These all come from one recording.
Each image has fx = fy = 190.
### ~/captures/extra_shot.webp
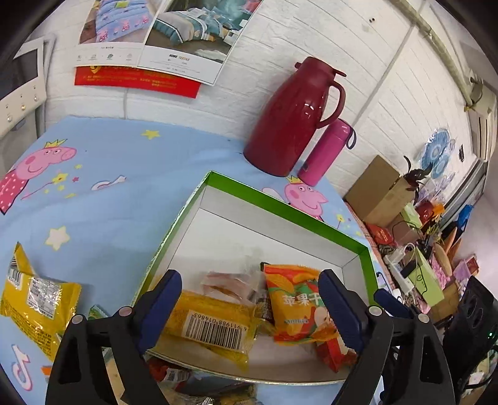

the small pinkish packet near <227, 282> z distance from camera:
17 centimeters.
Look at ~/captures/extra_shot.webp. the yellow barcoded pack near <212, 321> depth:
13 centimeters.
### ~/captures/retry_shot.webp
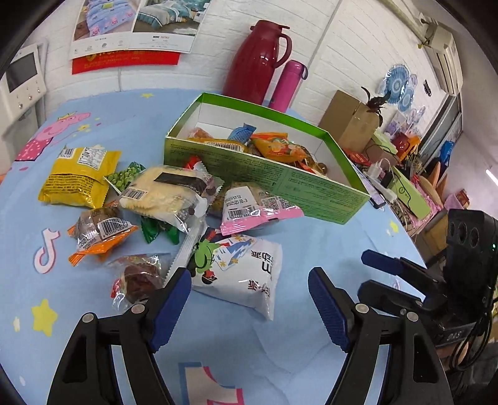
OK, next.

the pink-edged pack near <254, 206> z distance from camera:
17 centimeters.
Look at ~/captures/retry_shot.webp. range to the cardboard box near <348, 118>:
67 centimeters.
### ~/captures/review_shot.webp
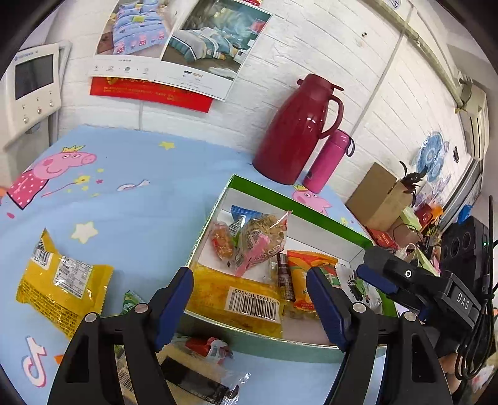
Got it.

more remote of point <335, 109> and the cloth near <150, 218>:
Point <335, 109>.
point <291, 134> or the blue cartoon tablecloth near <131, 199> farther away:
Point <291, 134>.
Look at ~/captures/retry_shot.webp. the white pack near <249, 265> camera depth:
15 centimeters.
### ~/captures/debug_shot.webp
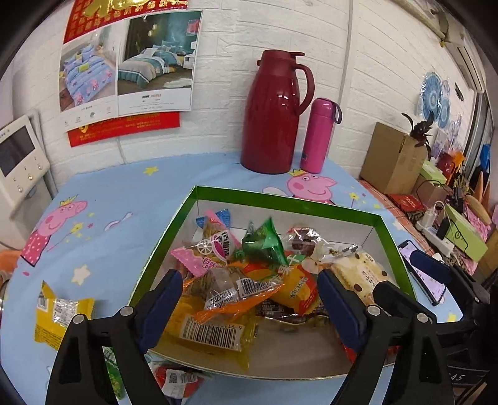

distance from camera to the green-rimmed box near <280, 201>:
25 centimeters.
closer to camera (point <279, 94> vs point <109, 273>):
Point <109, 273>.
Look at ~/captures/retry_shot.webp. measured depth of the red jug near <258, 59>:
40 centimeters.
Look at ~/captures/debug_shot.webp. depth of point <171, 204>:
33 centimeters.
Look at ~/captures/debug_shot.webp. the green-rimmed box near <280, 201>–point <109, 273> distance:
26 centimeters.
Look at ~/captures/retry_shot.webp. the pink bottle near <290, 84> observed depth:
48 centimeters.
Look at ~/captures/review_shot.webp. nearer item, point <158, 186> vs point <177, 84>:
Point <158, 186>.
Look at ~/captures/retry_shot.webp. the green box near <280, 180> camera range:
22 centimeters.
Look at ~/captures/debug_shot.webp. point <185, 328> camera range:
13 centimeters.
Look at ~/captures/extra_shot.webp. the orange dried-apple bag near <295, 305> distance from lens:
17 centimeters.
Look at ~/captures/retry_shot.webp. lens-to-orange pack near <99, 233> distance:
12 centimeters.
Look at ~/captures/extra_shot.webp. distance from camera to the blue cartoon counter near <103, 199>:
21 centimeters.
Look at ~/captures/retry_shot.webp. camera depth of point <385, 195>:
63 centimeters.
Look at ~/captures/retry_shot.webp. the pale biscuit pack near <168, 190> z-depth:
15 centimeters.
